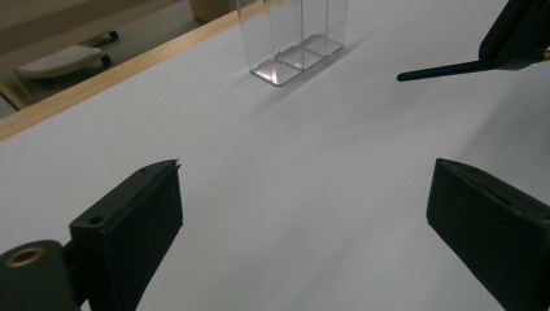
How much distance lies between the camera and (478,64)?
0.18 metres

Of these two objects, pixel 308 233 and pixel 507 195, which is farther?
pixel 308 233

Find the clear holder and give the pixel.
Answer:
(295,46)

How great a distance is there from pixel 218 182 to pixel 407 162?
0.17 metres

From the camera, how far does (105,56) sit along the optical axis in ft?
5.27

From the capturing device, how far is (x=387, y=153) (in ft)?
0.82

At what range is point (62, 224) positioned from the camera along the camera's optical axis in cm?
23.5

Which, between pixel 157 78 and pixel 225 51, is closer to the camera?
pixel 157 78

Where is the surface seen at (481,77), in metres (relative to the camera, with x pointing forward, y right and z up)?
(0.310, 0.232, 0.087)

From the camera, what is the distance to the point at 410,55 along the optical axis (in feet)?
1.16

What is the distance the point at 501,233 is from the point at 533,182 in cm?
21.1

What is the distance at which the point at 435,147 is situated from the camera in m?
0.25

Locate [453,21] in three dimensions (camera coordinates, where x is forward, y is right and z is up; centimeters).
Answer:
(40.1, 25.8, 19.2)

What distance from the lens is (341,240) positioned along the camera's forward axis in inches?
7.96

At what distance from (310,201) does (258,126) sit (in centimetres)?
10.5

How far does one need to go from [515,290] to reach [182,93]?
34.5 centimetres

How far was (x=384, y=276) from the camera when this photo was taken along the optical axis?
183 millimetres

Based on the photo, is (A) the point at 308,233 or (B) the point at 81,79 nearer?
(A) the point at 308,233
